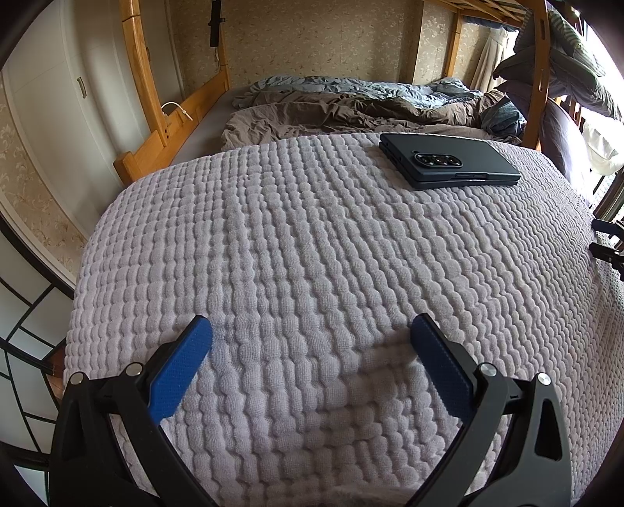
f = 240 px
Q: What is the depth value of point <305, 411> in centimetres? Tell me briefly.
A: Depth: 8.6 centimeters.
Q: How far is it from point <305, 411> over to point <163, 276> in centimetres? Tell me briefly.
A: ~10.8 centimeters
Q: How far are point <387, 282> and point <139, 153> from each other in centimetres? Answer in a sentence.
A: It's about 94.0 centimeters.
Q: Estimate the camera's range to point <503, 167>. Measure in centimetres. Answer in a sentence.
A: That's 17.9 centimeters.
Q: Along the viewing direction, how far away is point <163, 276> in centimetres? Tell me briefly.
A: Close to 12.4 centimeters.
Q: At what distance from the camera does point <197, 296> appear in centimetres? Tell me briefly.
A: 11.7 centimeters, roughly.
